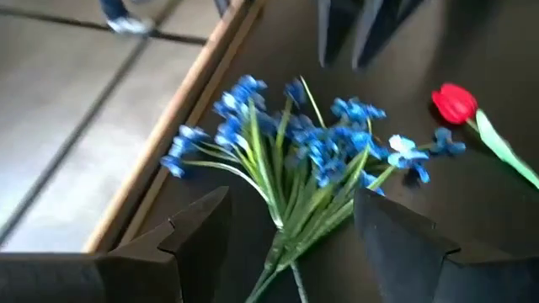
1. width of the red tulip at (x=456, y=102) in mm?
approx. 38 mm
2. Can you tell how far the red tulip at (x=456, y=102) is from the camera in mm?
approx. 307 mm
